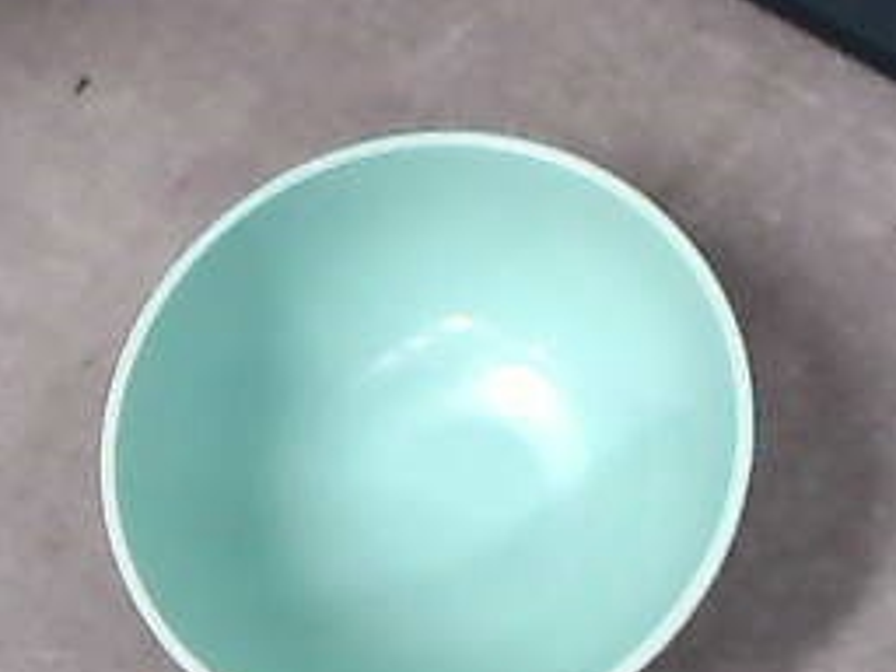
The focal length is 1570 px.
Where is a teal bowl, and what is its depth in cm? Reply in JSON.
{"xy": [428, 435], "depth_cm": 34.7}
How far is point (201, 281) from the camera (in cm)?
33.6
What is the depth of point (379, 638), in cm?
33.0
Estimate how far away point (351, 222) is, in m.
0.337
